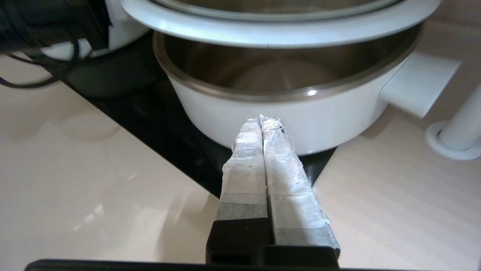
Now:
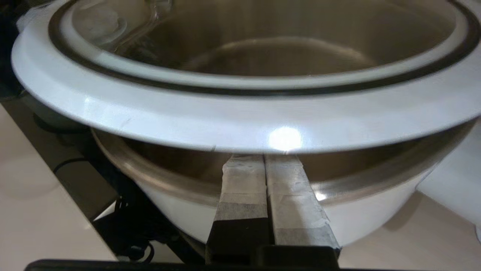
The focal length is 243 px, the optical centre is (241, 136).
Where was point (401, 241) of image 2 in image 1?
[377, 145]
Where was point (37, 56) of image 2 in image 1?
[149, 13]
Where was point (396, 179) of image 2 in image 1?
[364, 79]
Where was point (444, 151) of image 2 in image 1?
[393, 63]
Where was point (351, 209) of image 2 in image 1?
[338, 101]
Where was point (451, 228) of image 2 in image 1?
[411, 135]
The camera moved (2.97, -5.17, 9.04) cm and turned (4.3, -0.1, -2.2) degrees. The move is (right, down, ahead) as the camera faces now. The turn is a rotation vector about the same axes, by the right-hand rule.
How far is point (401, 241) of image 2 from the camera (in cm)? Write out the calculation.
Same point in image 1: (377, 145)
Lens distortion: small
With the camera's turn undone = (377, 145) rotated by (-4.3, 0.1, 2.2) degrees = (378, 169)
Shift in y = 169 − 241 = -72 px
Pixels from centre = 169 − 136 = 33 px
Depth = (focal length × move down − pixels from centre × move ahead) / shift = (243 × (-5.17) − 33 × 9.04) / (-72) = (-1256.31 − 298.32) / (-72) = -1554.63 / (-72) = 21.6 cm
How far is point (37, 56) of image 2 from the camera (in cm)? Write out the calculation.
Same point in image 1: (149, 13)
Lens distortion: small
With the camera's turn undone = (149, 13) rotated by (-4.3, 0.1, 2.2) degrees = (157, 32)
Shift in x = 157 − 37 = 120 px
Pixels from centre = 157 − 241 = -84 px
Depth = (focal length × move right − pixels from centre × move ahead) / shift = (243 × 2.97 − (-84) × 9.04) / 120 = (721.71 − (-759.36)) / 120 = 1481.07 / 120 = 12.3 cm
